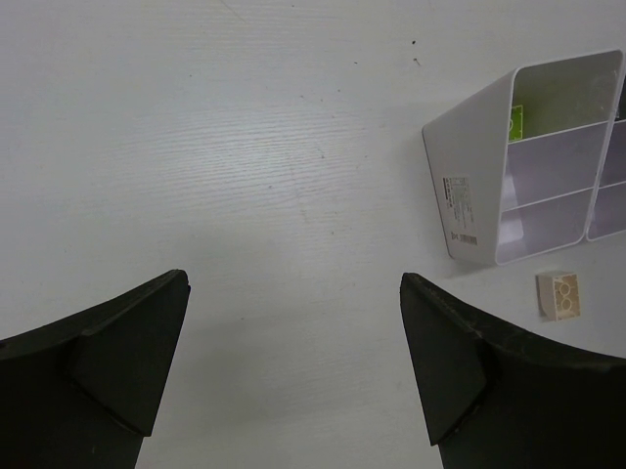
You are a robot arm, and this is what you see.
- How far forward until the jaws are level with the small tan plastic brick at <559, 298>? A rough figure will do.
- About 12 centimeters along the axis.
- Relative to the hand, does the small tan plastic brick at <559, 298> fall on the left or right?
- Right.
